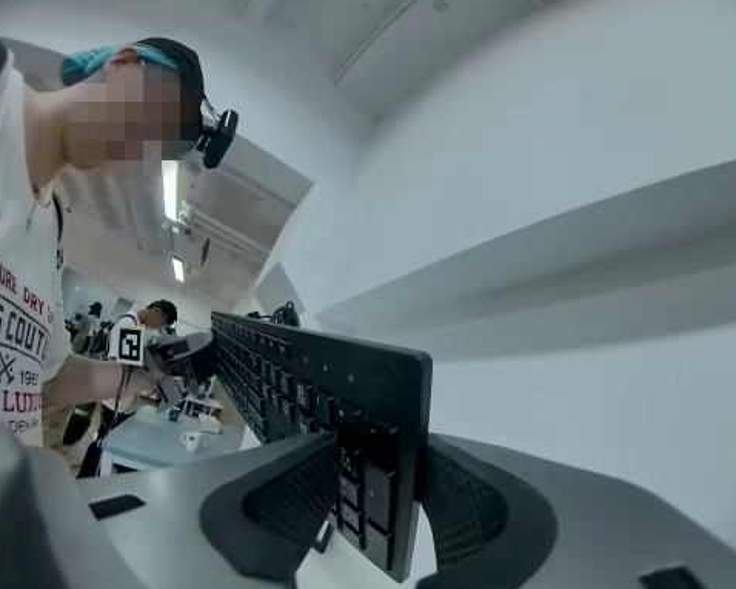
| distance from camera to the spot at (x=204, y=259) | 3.745 meters |
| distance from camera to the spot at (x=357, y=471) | 0.096 meters |
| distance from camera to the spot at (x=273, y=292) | 0.925 meters |
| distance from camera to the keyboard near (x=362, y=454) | 0.096 meters |
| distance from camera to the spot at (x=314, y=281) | 0.853 meters |
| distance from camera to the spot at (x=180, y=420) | 1.317 meters |
